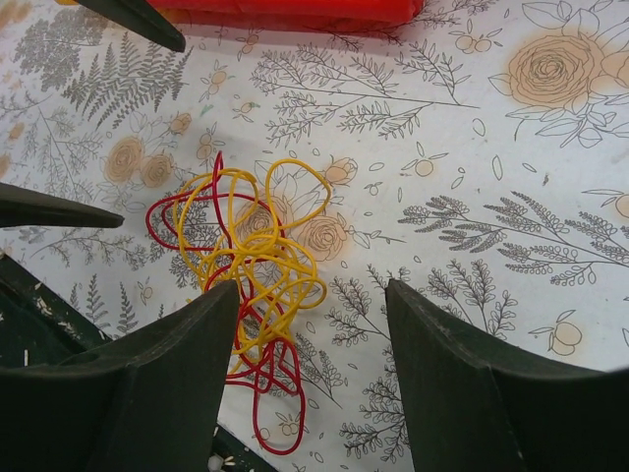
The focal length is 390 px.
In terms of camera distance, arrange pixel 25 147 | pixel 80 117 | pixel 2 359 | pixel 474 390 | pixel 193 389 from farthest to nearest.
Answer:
pixel 25 147
pixel 80 117
pixel 2 359
pixel 193 389
pixel 474 390

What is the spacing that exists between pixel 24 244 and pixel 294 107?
0.259 m

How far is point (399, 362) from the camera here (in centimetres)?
12.6

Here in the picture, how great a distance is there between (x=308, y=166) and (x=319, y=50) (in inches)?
3.33

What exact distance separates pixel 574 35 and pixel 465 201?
98 millimetres

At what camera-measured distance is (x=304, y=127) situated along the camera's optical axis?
0.781 ft

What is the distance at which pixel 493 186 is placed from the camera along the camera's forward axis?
18.3 centimetres

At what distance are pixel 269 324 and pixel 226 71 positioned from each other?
0.188 metres

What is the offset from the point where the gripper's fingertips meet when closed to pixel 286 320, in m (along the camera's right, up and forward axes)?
(-0.013, -0.021, 0.044)

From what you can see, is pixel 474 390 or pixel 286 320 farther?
pixel 286 320

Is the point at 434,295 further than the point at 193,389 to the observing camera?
Yes

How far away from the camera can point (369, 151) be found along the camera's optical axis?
215mm

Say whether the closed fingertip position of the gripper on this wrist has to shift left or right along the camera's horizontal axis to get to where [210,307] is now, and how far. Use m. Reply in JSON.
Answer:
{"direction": "left", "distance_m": 0.029}

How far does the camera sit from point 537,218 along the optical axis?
0.171 m

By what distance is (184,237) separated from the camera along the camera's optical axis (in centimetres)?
25.1

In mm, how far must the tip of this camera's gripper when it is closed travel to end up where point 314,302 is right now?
55

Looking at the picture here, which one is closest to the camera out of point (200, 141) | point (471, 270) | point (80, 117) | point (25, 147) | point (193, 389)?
point (193, 389)

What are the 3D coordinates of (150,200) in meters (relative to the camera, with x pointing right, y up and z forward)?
(-0.117, 0.029, 0.274)

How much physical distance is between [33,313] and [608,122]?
39.3cm

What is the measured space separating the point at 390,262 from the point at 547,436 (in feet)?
0.466

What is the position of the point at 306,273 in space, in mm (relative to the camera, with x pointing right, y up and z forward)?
(-5, -18, 204)

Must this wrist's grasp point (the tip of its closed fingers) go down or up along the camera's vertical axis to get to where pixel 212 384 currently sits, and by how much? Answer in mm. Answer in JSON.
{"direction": "down", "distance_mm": 23}

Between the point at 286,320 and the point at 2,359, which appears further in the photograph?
the point at 2,359

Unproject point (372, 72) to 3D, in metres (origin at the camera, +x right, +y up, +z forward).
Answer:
(0.035, 0.100, 0.229)

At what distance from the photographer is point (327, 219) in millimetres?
213

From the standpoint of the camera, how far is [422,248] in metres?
0.188

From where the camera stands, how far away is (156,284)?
24.9 cm
